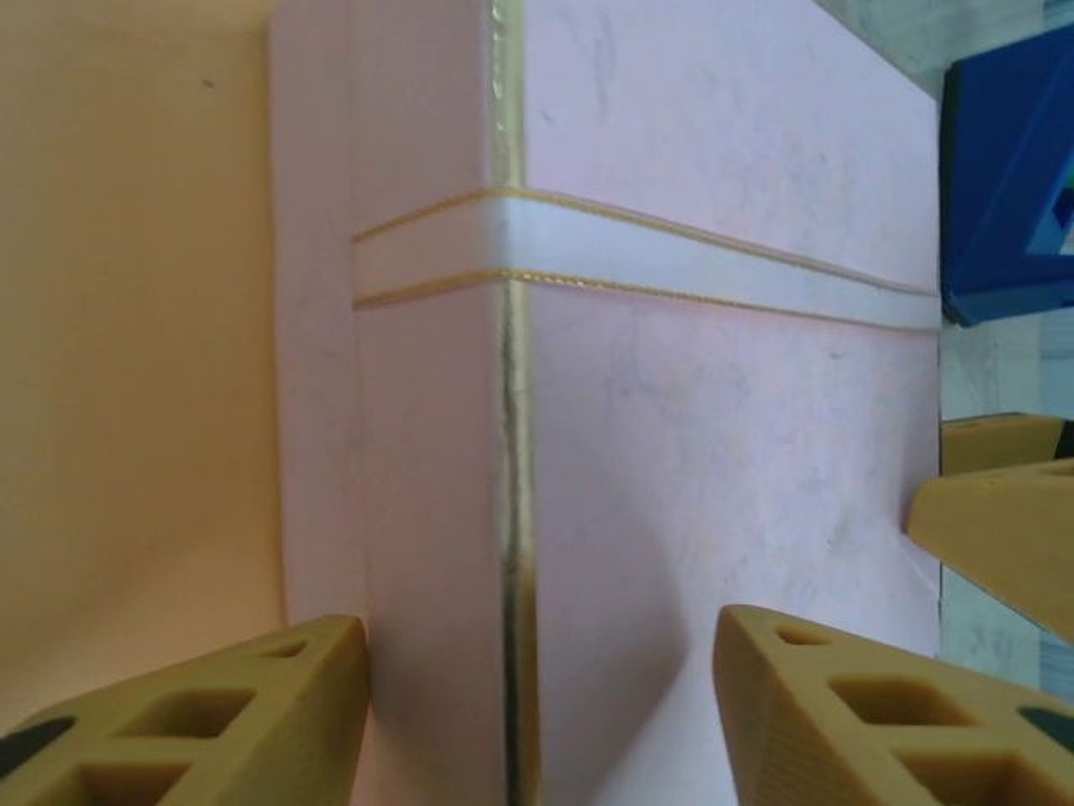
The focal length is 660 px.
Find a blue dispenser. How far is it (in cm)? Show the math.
Pixel: (1007, 185)
Edge pixels: (1006, 46), (1006, 316)
Size in pixels = 316 − 46 = 270 px
Real size ≈ 15.2 cm
Depth = focal length × real size / size in pixels = 660 × 15.2 / 270 = 37.2 cm
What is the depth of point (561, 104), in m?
0.08
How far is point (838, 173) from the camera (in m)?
0.13
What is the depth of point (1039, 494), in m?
0.14
